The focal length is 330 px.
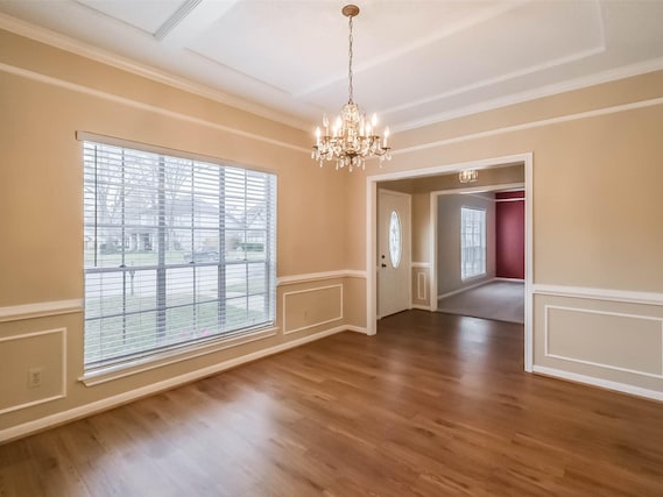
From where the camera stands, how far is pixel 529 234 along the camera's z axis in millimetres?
3491

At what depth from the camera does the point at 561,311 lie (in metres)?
3.32

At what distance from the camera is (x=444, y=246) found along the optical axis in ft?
25.0

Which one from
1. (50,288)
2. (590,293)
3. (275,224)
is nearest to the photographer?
(50,288)

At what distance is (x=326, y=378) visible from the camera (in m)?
3.39

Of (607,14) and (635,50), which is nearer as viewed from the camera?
(607,14)

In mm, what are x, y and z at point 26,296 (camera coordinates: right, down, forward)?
(-2231, 350, 2478)

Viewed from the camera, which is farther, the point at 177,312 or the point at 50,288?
the point at 177,312

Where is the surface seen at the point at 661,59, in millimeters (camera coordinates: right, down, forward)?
(2799, -1601, 2743)

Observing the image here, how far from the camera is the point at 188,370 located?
3369 mm

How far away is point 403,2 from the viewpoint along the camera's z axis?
218cm

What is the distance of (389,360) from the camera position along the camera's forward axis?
3893 mm

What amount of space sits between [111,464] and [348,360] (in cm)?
239

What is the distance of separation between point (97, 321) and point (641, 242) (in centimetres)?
476

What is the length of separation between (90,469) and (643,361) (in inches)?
172

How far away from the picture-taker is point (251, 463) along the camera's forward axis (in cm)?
212

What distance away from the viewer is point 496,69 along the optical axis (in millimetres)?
3002

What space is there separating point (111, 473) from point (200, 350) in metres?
1.45

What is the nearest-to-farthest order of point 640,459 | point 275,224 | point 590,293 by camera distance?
point 640,459 → point 590,293 → point 275,224

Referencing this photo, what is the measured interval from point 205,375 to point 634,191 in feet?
14.6

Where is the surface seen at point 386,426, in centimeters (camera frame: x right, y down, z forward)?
(42, 136, 251)

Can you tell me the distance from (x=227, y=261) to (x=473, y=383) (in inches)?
112

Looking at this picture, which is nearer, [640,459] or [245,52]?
[640,459]
